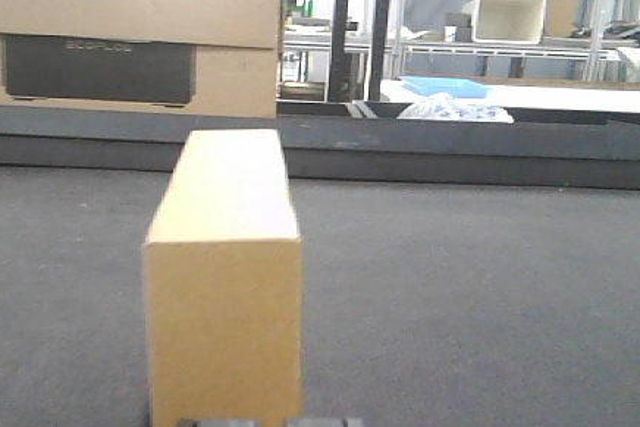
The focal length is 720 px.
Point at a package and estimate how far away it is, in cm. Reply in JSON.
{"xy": [223, 292], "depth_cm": 25.8}
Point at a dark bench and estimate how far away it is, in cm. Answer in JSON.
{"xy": [537, 379], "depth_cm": 47.8}
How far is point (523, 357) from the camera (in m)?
0.51
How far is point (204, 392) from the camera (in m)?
0.27
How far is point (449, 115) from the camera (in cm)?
169.2
